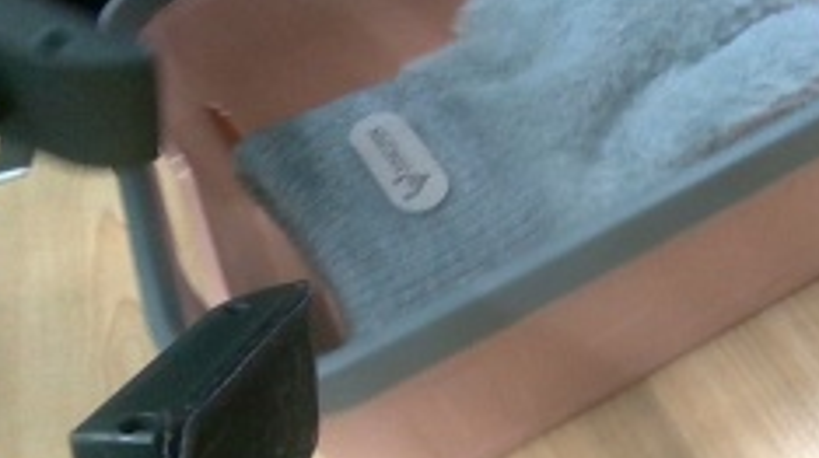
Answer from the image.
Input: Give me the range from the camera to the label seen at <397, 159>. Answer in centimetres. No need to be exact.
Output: Roughly 20 cm.
